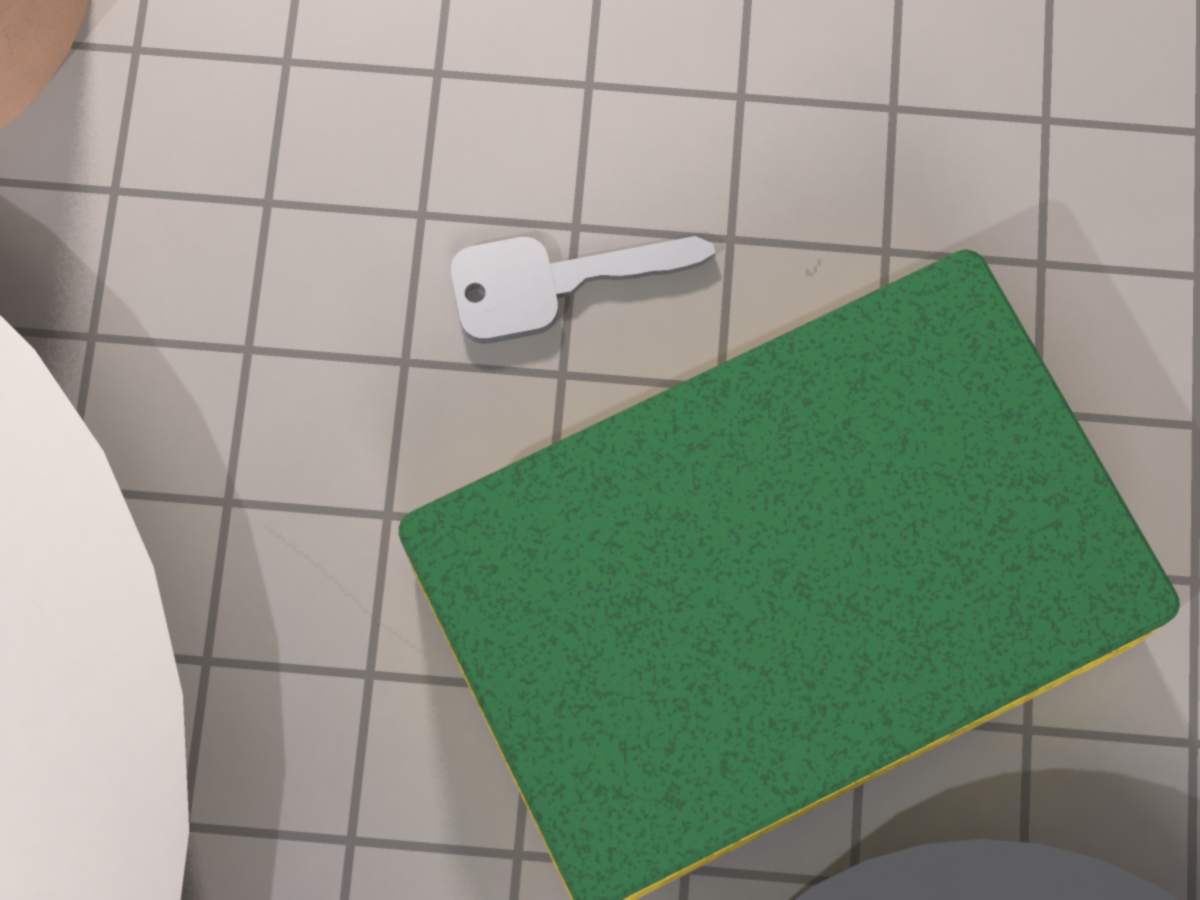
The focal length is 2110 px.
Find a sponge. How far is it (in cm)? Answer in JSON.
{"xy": [783, 578], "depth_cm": 35.5}
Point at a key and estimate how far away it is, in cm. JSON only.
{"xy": [540, 283], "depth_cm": 39.6}
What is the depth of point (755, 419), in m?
0.362
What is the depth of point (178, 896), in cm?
34.9
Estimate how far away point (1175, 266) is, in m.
0.400
